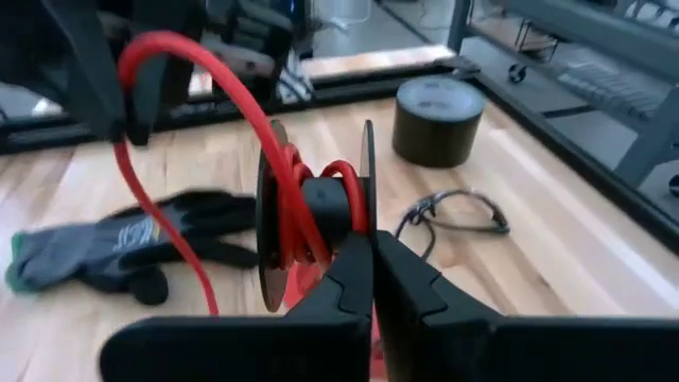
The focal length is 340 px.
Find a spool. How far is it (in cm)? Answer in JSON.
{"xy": [439, 102], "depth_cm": 42.3}
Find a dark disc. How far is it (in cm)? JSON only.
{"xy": [272, 276], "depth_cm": 11.0}
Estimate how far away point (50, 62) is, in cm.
13.7
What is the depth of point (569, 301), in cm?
30.2
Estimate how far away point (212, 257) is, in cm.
32.7
